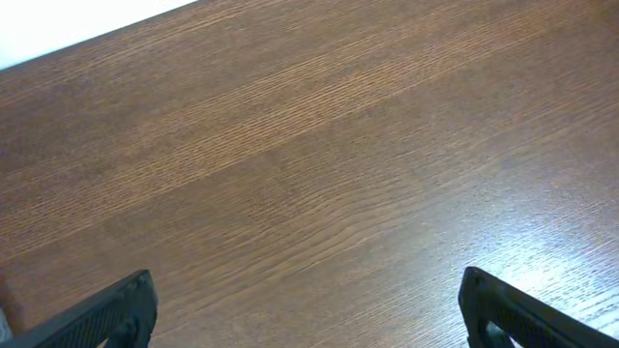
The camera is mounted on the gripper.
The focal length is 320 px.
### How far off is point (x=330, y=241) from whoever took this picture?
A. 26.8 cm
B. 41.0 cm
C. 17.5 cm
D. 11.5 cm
A. 26.8 cm

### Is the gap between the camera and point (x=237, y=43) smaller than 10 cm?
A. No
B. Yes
A. No

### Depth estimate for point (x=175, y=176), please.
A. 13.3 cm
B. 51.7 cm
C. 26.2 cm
C. 26.2 cm

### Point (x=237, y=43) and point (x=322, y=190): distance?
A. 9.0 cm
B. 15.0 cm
B. 15.0 cm

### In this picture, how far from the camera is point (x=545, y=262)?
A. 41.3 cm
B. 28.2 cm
B. 28.2 cm

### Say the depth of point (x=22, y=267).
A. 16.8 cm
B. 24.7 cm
B. 24.7 cm

